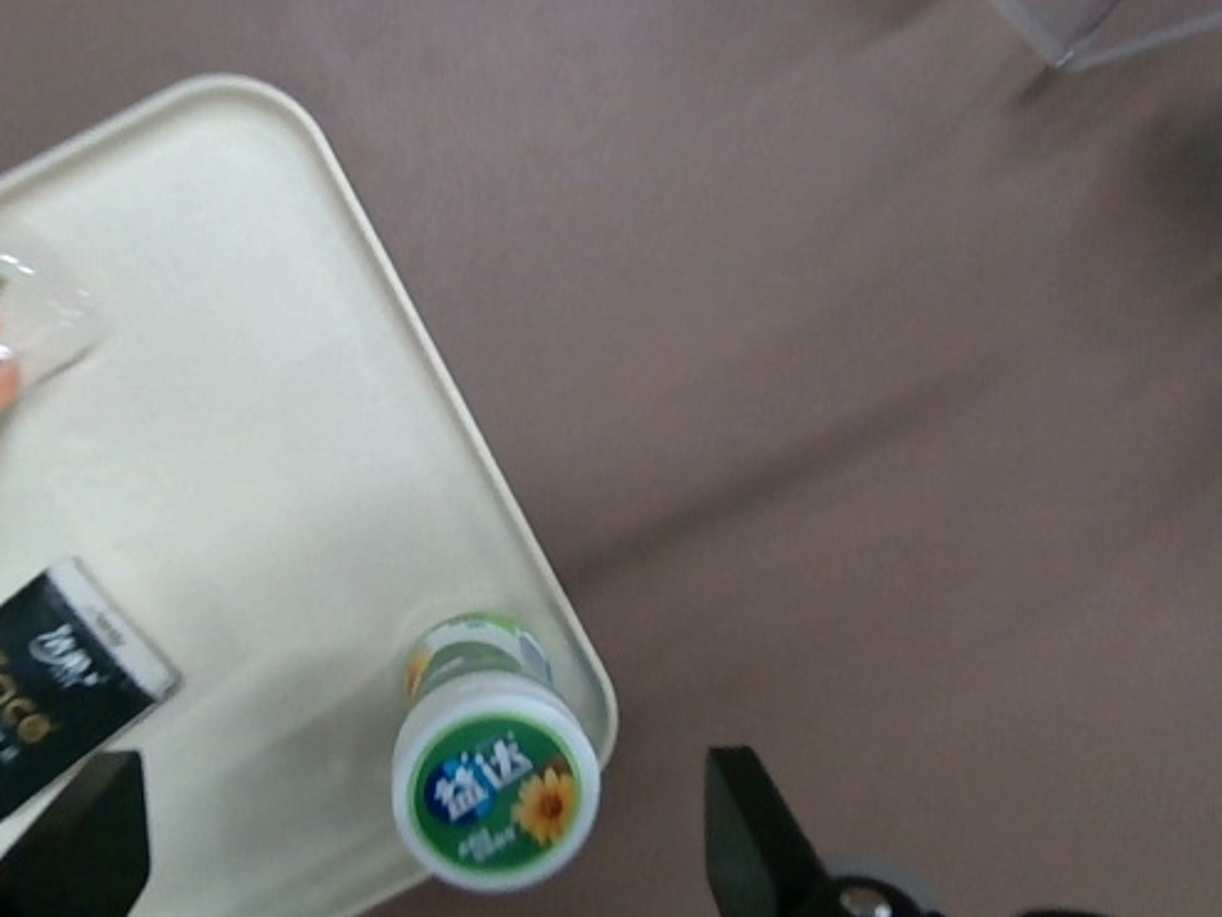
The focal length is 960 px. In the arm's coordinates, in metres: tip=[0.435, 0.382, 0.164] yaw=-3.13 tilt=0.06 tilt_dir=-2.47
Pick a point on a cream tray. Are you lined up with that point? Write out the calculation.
Cream tray: pixel (261, 504)
Going straight down, the gripper lands at: (443, 544)
Offset right in the image ~ -0.060 m
Offset up in the image ~ 0.015 m
Image right, in the arm's axes = (cos(yaw), sin(yaw)) = (cos(-3.13), sin(-3.13)) = (-1.000, -0.012)
Image up, in the arm's axes = (-sin(yaw), cos(yaw)) = (0.012, -1.000)
Move = offset right * image right + offset up * image up = -0.060 * (-1.000, -0.012) + 0.015 * (0.012, -1.000) = (0.060, -0.014) m
New position = tip + move = (0.435, 0.382) + (0.060, -0.014) = (0.495, 0.368) m
Distance to move = sqrt(0.060**2 + (-0.014)**2) = 0.062 m
Lined up (within 0.02 m)? 0.062 >= 0.02, so no
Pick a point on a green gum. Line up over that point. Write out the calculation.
Green gum: pixel (494, 781)
Going straight down, the gripper lands at: (443, 544)
Offset right in the image ~ 0.012 m
Offset up in the image ~ -0.031 m
Image right, in the arm's axes = (cos(yaw), sin(yaw)) = (cos(-3.13), sin(-3.13)) = (-1.000, -0.012)
Image up, in the arm's axes = (-sin(yaw), cos(yaw)) = (0.012, -1.000)
Move = offset right * image right + offset up * image up = 0.012 * (-1.000, -0.012) + (-0.031) * (0.012, -1.000) = (-0.012, 0.031) m
New position = tip + move = (0.435, 0.382) + (-0.012, 0.031) = (0.423, 0.413) m
Distance to move = sqrt((-0.012)**2 + 0.031**2) = 0.033 m
Lined up already (within 0.02 m)? 0.033 >= 0.02, so no
